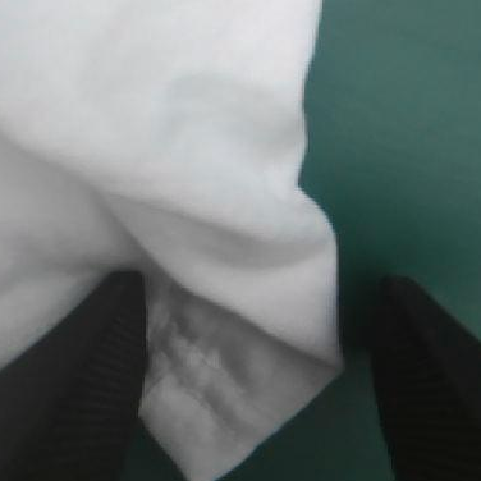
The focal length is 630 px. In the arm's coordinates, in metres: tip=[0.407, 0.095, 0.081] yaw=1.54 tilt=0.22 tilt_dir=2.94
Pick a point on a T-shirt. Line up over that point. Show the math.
T-shirt: at (229, 389)
Spot straight below the gripper: (259, 319)
Gap right in the picture ~ -0.006 m
Gap up in the picture ~ -0.014 m
Picture right, in the arm's axes = (cos(yaw), sin(yaw)) = (cos(1.54), sin(1.54)) = (0.031, 1.000)
Picture up, in the arm's axes = (-sin(yaw), cos(yaw)) = (-1.000, 0.031)
Move = gap right * picture right + gap up * picture up = -0.006 * (0.031, 1.000) + (-0.014) * (-1.000, 0.031) = (0.014, -0.006) m
New position = tip + move = (0.407, 0.095) + (0.014, -0.006) = (0.421, 0.089) m
Length of the move = sqrt(0.014**2 + (-0.006)**2) = 0.015 m
Already lined up (within 0.02 m)? 0.015 < 0.02, so yes
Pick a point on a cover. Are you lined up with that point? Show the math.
Cover: at (151, 42)
Spot straight below the gripper: (259, 319)
Gap right in the picture ~ -0.020 m
Gap up in the picture ~ 0.052 m
Picture right, in the arm's axes = (cos(yaw), sin(yaw)) = (cos(1.54), sin(1.54)) = (0.031, 1.000)
Picture up, in the arm's axes = (-sin(yaw), cos(yaw)) = (-1.000, 0.031)
Move = gap right * picture right + gap up * picture up = -0.020 * (0.031, 1.000) + 0.052 * (-1.000, 0.031) = (-0.053, -0.018) m
New position = tip + move = (0.407, 0.095) + (-0.053, -0.018) = (0.354, 0.077) m
Length of the move = sqrt((-0.053)**2 + (-0.018)**2) = 0.056 m
Lined up (within 0.02 m)? 0.056 >= 0.02, so no
